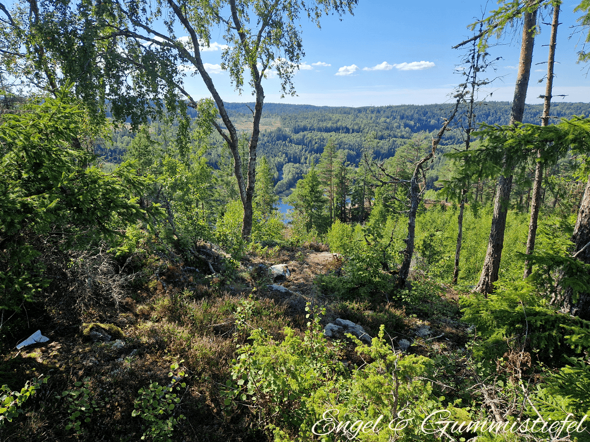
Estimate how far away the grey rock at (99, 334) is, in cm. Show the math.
Edge pixels: (89, 335), (111, 335)
Actual span: about 35.4 cm
Span in the image = 111 - 89 = 22 px
Focal length: about 260 px
Distance = focal length * actual span / span in the image = 260 * 35.4 / 22 = 418.4 cm
